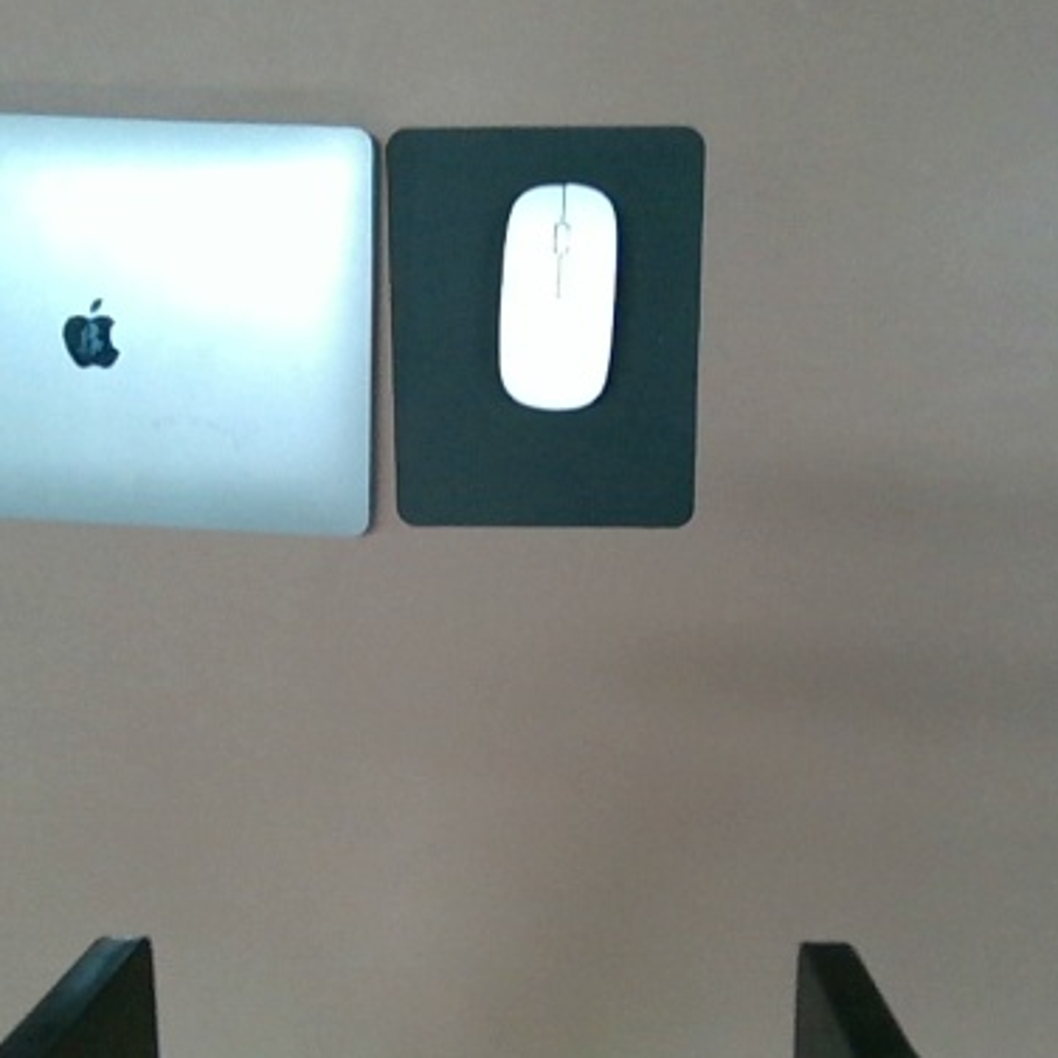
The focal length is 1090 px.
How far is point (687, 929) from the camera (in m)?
0.663
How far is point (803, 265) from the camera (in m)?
0.569
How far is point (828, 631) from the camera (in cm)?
61.6
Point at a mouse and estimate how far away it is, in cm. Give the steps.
Pixel: (555, 313)
Edges: (552, 410), (563, 185)
Apparent size = sqrt((563 - 552)**2 + (410 - 185)**2) = 225 px
Physical size ~ 11.5 cm
Distance = focal length * physical size / apparent size = 1090 * 11.5 / 225 = 55.7 cm
